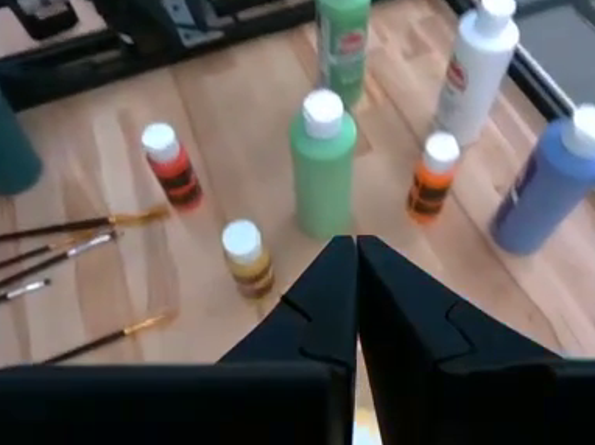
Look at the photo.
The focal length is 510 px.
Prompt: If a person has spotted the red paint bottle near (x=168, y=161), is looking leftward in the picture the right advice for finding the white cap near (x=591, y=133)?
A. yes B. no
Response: B

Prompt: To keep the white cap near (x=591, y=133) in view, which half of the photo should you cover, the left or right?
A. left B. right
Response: A

